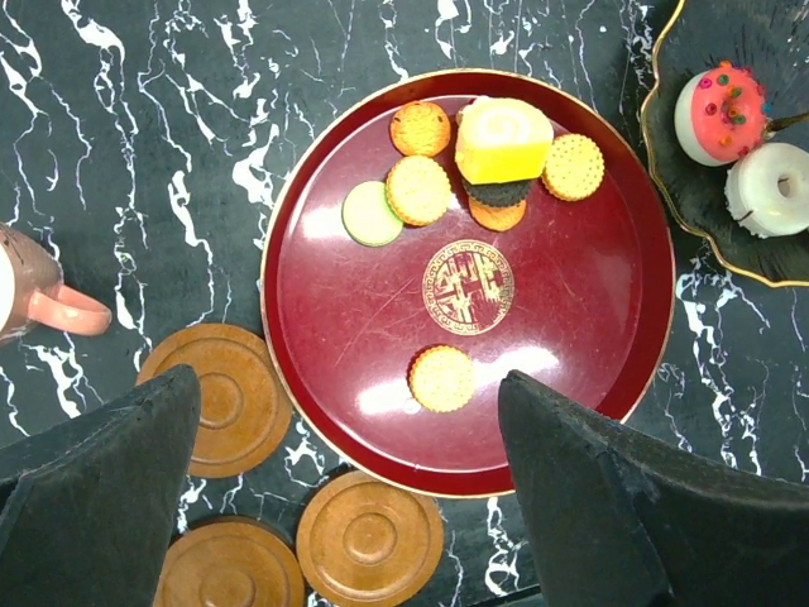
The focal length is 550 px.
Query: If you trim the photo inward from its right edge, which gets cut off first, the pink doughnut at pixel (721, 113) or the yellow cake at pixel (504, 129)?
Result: The pink doughnut
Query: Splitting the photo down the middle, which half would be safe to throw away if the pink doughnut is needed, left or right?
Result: Left
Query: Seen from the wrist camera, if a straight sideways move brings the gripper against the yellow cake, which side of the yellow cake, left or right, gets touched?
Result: Left
